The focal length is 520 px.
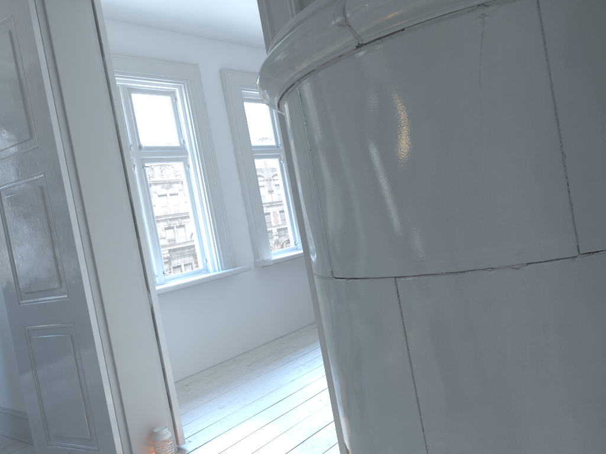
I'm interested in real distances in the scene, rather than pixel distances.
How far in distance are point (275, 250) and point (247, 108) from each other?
1.41m

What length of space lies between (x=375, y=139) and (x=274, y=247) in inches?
176

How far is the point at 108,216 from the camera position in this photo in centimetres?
253

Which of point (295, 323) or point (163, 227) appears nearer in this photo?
point (163, 227)

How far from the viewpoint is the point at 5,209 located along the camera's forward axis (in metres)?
2.65

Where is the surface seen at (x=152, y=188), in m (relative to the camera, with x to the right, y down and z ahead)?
(-1.20, -0.38, 4.18)

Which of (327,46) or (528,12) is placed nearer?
(528,12)

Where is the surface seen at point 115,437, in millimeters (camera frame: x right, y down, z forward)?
(-866, 931, 2427)

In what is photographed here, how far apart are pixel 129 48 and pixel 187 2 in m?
0.58

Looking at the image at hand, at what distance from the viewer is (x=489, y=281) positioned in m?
0.65

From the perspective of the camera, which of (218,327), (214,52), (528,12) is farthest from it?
(214,52)

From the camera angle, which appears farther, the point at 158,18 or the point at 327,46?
the point at 158,18

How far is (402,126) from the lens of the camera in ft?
2.24

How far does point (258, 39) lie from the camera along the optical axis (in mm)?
4987

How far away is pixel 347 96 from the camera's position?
2.40ft

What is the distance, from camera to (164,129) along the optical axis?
4.34 meters

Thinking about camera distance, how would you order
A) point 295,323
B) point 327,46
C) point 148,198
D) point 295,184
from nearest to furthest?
point 327,46 → point 295,184 → point 148,198 → point 295,323

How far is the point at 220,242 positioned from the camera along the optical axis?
446 centimetres

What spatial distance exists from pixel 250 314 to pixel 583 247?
4215 mm

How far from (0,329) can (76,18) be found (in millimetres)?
2026

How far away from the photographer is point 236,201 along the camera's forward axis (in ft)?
15.6

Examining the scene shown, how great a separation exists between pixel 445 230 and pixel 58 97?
7.50 feet

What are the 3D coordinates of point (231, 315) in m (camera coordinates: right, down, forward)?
(-0.62, 0.69, 4.54)
